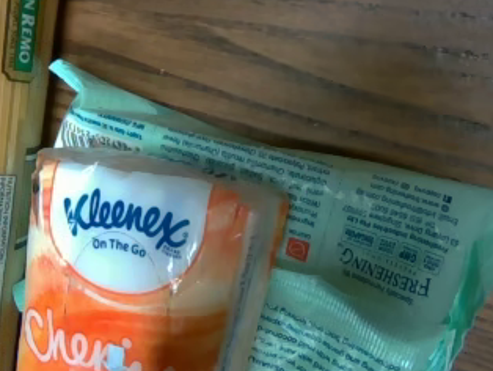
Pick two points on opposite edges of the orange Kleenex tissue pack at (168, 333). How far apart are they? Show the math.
Actual size ~ 5.2 cm
Edges: (25, 296), (247, 354)
Size in the image = sqrt((247 - 25)**2 + (354 - 296)**2) = 229 px
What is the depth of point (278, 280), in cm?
12.3
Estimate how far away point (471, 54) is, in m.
0.119
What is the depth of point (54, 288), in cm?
10.9
